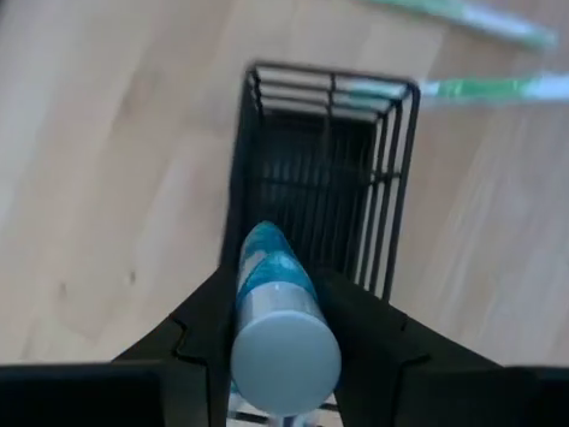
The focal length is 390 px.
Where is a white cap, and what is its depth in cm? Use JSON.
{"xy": [285, 356], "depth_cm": 7.3}
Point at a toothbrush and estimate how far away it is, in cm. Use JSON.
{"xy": [502, 24], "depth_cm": 25.0}
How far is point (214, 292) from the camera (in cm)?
8.8
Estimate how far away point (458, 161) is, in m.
0.254
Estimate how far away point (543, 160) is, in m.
0.250
